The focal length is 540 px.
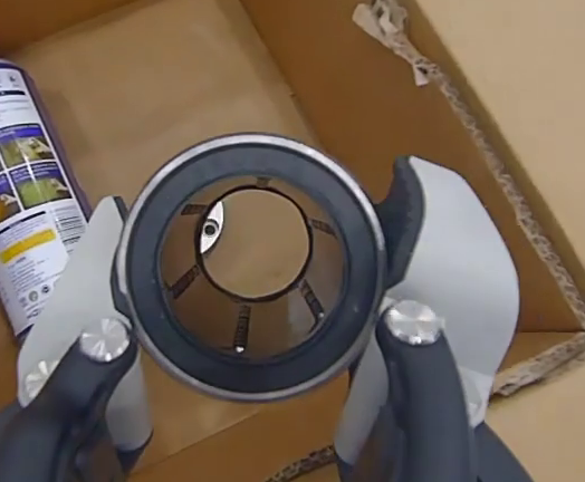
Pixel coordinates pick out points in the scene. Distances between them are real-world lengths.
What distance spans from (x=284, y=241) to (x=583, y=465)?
0.199 m

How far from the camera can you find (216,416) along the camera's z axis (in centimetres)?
32.3

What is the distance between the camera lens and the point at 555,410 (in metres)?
0.190

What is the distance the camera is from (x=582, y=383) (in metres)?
0.192

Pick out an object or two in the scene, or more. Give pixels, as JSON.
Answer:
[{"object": "short metal bearing sleeve", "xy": [136, 271]}]

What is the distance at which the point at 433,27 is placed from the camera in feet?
0.668

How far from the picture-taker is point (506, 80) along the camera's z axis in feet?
0.662

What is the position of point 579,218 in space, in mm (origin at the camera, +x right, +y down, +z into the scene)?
(100, -8, 196)

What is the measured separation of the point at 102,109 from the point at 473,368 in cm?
31.0

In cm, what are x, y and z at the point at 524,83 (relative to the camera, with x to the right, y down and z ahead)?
(8.5, -5.9, 20.2)

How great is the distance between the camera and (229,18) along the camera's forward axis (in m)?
0.359

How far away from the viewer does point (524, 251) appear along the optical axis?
208 millimetres

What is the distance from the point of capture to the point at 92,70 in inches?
13.47
